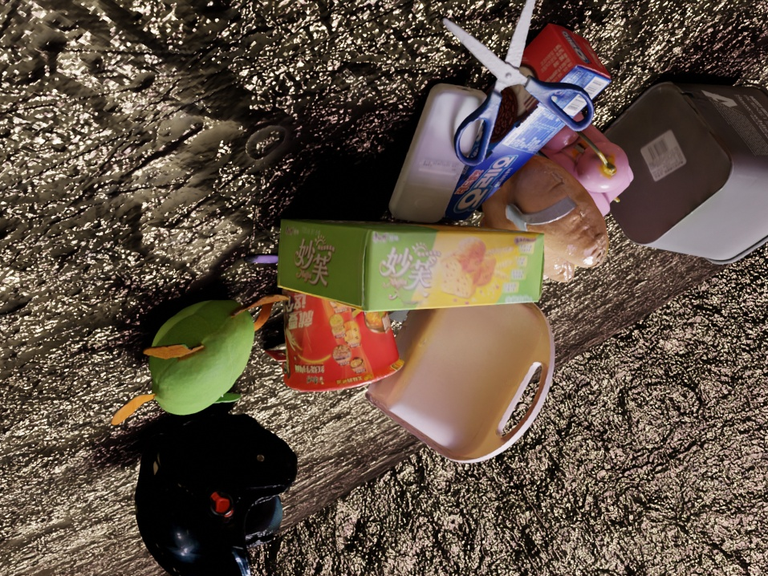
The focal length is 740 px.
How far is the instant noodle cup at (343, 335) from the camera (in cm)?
82.4
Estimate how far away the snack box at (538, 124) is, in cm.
69.4
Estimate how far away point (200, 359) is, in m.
0.746
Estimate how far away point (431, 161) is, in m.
0.658
